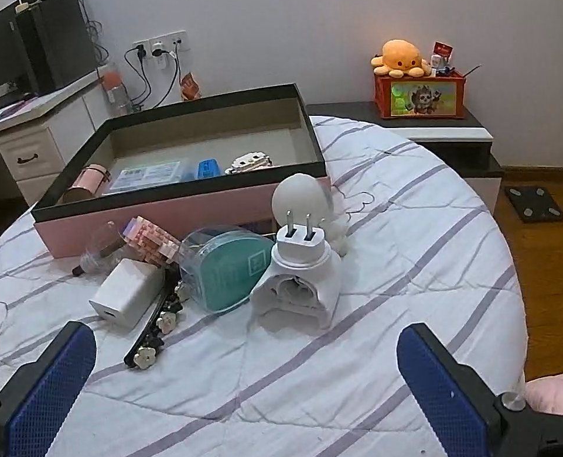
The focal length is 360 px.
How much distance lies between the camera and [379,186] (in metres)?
0.343

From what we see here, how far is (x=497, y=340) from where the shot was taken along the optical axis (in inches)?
7.64

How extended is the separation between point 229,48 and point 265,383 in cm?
139.6

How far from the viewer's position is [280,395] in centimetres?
18.9

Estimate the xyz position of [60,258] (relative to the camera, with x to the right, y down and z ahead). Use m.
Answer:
(-0.223, 0.031, 0.316)

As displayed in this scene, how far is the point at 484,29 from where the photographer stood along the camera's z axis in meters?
1.142

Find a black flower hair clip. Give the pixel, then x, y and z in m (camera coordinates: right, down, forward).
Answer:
(158,329), at (-0.084, 0.070, 0.232)

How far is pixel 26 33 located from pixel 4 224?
1.366 m

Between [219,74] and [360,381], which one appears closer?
[360,381]

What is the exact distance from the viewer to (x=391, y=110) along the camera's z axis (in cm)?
120.9

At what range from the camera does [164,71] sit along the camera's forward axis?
1.378 m

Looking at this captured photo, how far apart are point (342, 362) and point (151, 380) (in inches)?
4.69

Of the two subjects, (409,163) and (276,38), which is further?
(276,38)

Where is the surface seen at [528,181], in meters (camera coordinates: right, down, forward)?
(1.247, -0.226, 1.497)

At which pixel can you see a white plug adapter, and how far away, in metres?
[301,278], 0.220 metres

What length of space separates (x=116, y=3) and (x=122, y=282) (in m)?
1.474

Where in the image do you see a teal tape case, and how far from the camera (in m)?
(231, 270), 0.242 m

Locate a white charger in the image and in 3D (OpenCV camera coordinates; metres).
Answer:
(127, 292), at (-0.112, 0.047, 0.245)

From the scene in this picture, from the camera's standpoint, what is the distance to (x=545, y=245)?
1.163 metres

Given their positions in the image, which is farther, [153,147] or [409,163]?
[153,147]

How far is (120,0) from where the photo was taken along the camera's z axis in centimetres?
118.1

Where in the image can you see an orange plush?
[402, 57]
